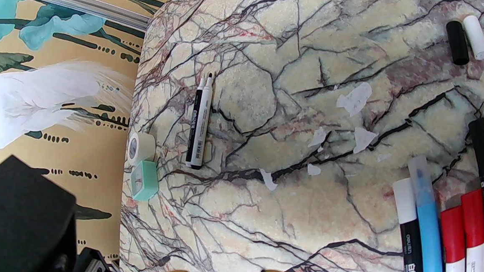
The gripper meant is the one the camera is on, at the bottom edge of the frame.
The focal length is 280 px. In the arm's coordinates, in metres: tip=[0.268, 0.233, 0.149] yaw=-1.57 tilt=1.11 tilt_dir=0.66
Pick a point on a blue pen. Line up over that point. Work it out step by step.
Blue pen: at (426, 208)
Spot straight below the gripper: (233, 261)
Error right in the image: about 0.040 m
Error up in the image: about 0.005 m
Image right, in the arm's axes = (cos(yaw), sin(yaw)) = (cos(-1.57), sin(-1.57)) = (0.001, -1.000)
Image up, in the arm's axes = (-sin(yaw), cos(yaw)) = (1.000, 0.001)
Move = error right * image right + error up * image up = 0.040 * (0.001, -1.000) + 0.005 * (1.000, 0.001) = (0.005, -0.040) m
Target = tip + move = (0.268, 0.233) + (0.005, -0.040) = (0.273, 0.193) m
Distance to move = sqrt(0.005^2 + (-0.040)^2) = 0.040 m
Lined up before the move (within 0.02 m)? 0.040 >= 0.02, so no
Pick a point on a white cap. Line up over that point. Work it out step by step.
White cap: at (404, 196)
Spot straight below the gripper: (233, 261)
Error right in the image: about 0.022 m
Error up in the image: about 0.016 m
Image right, in the arm's axes = (cos(yaw), sin(yaw)) = (cos(-1.57), sin(-1.57)) = (0.001, -1.000)
Image up, in the arm's axes = (-sin(yaw), cos(yaw)) = (1.000, 0.001)
Move = error right * image right + error up * image up = 0.022 * (0.001, -1.000) + 0.016 * (1.000, 0.001) = (0.016, -0.022) m
Target = tip + move = (0.268, 0.233) + (0.016, -0.022) = (0.284, 0.211) m
Distance to move = sqrt(0.016^2 + (-0.022)^2) = 0.027 m
Lined up before the move (within 0.02 m)? 0.027 >= 0.02, so no
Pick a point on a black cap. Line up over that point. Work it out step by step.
Black cap: at (454, 28)
Spot straight below the gripper: (233, 261)
Error right in the image: about 0.093 m
Error up in the image: about 0.125 m
Image right, in the arm's axes = (cos(yaw), sin(yaw)) = (cos(-1.57), sin(-1.57)) = (0.001, -1.000)
Image up, in the arm's axes = (-sin(yaw), cos(yaw)) = (1.000, 0.001)
Move = error right * image right + error up * image up = 0.093 * (0.001, -1.000) + 0.125 * (1.000, 0.001) = (0.125, -0.093) m
Target = tip + move = (0.268, 0.233) + (0.125, -0.093) = (0.393, 0.140) m
Distance to move = sqrt(0.125^2 + (-0.093)^2) = 0.156 m
Lined up before the move (within 0.02 m)? 0.156 >= 0.02, so no
